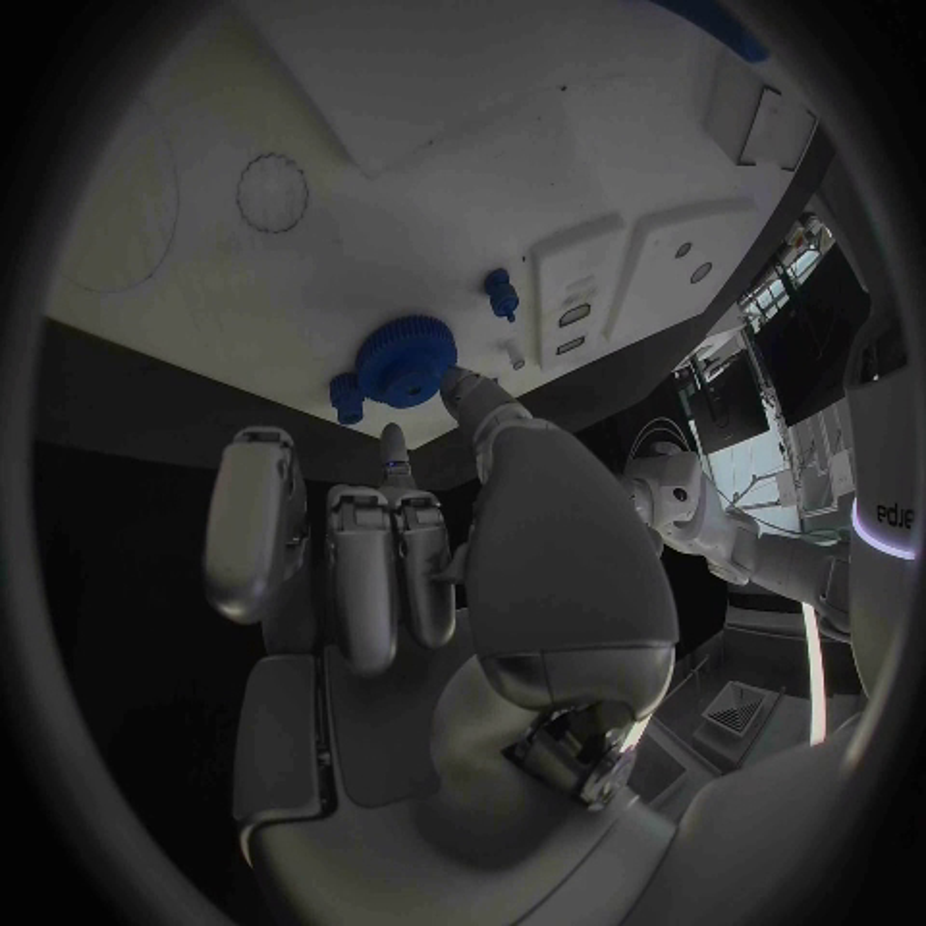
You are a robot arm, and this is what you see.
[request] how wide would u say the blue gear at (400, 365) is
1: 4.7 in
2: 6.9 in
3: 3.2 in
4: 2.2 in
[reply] 4
